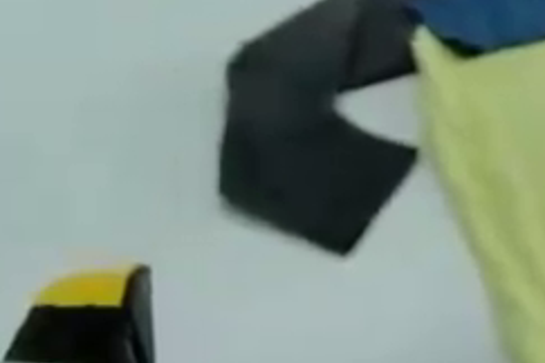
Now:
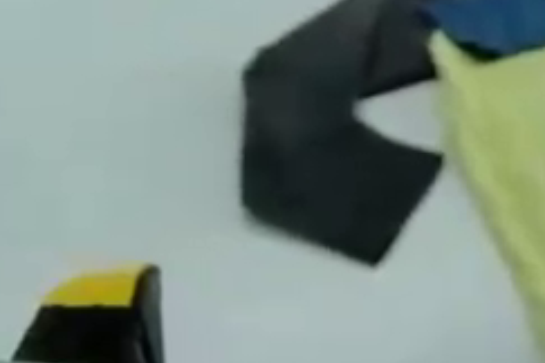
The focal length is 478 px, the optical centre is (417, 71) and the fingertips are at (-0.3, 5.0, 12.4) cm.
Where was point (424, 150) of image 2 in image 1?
[401, 145]
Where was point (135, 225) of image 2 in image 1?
[122, 220]
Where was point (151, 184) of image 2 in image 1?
[135, 178]
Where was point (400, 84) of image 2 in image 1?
[381, 78]
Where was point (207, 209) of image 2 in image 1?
[187, 202]
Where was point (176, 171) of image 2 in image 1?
[159, 165]
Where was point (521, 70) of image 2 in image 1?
[503, 66]
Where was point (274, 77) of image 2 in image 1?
[258, 71]
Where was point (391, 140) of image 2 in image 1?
[371, 134]
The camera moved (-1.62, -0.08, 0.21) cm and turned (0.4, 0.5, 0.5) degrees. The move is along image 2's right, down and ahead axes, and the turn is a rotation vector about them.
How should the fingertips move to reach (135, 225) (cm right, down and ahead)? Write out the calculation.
Same point in image 1: (122, 220)
Lens distortion: too large to triangulate
Estimated depth ≈ 23.6 cm
Right of the camera ≈ -16.6 cm
Down from the camera ≈ 9.1 cm
From the fingertips = (right, down, depth) - fingertips = (-16.6, 9.1, 23.6) - (-0.3, 5.0, 12.4) = (-16.3, 4.1, 11.2) cm
Between the fingers? no
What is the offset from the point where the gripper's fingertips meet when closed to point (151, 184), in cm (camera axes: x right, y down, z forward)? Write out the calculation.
Same point in image 1: (135, 178)
Lens distortion: too large to triangulate
Estimated depth ≈ 26.0 cm
Right of the camera ≈ -16.7 cm
Down from the camera ≈ 7.1 cm
From the fingertips = (right, down, depth) - fingertips = (-16.7, 7.1, 26.0) - (-0.3, 5.0, 12.4) = (-16.4, 2.1, 13.6) cm
Between the fingers? no
